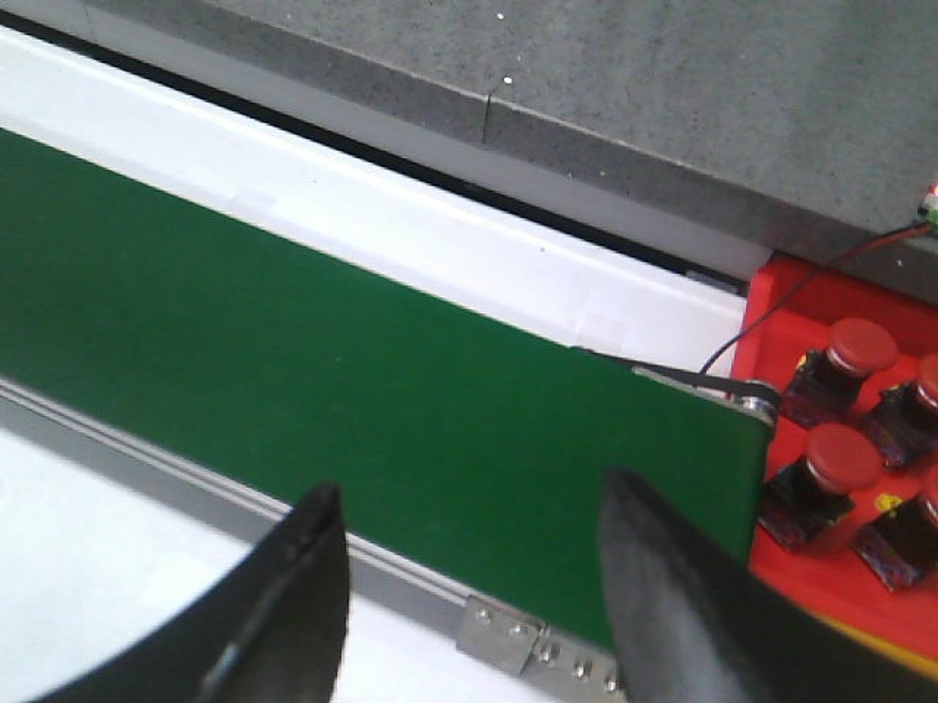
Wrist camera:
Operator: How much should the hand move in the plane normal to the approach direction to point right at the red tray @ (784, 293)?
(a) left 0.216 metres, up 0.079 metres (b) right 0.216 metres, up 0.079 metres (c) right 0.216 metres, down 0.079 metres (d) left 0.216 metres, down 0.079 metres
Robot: (c)
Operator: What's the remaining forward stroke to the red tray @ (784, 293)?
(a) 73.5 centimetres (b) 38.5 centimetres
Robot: (b)
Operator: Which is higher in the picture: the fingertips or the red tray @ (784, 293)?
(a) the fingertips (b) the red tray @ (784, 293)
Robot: (b)
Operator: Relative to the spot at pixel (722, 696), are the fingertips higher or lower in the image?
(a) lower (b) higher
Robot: (b)
